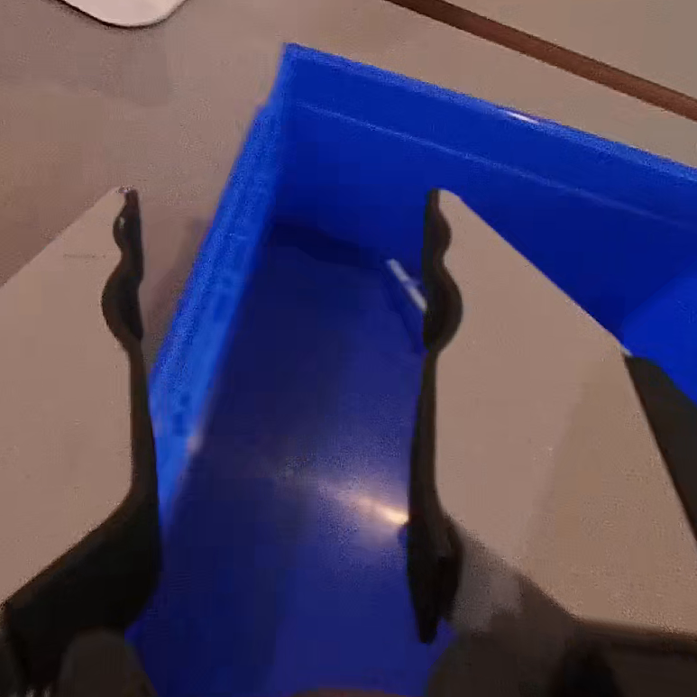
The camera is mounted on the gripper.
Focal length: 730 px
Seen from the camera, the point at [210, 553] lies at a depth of 29.2cm.
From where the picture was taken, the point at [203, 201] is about 35.5cm away.
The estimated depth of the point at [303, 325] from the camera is 33.9cm.
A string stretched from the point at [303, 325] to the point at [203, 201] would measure 8.3cm.
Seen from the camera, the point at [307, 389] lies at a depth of 32.8cm.
